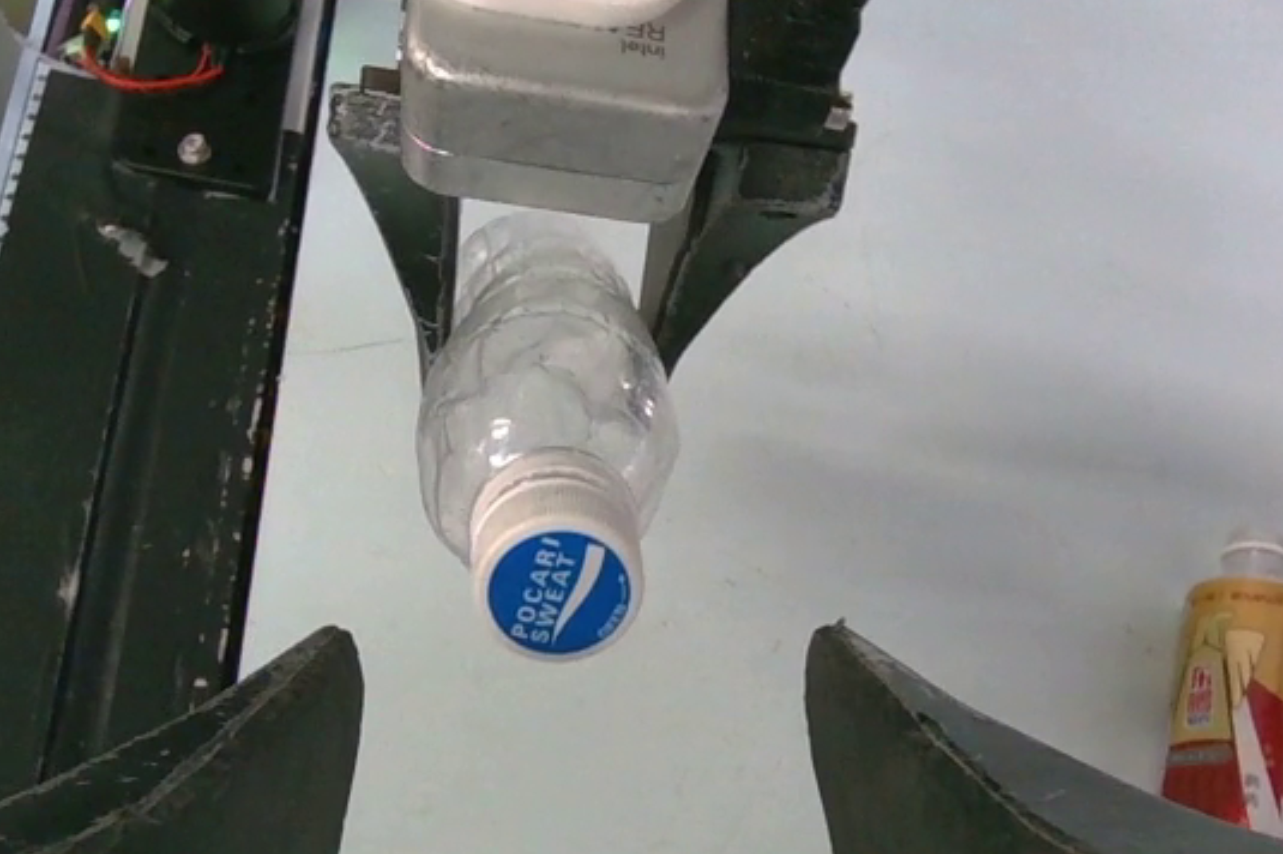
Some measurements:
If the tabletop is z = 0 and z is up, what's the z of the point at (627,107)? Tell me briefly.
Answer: It's 0.342 m up.
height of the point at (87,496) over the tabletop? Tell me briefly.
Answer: It's 0.000 m up.
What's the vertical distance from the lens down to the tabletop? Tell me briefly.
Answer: The camera is at 0.443 m.
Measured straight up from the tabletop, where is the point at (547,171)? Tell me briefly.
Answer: It's 0.327 m up.
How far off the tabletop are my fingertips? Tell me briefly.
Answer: The tips are 0.301 m up.
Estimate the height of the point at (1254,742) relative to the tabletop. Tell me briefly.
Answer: It's 0.062 m up.
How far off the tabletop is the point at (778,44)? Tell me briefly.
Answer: It's 0.345 m up.
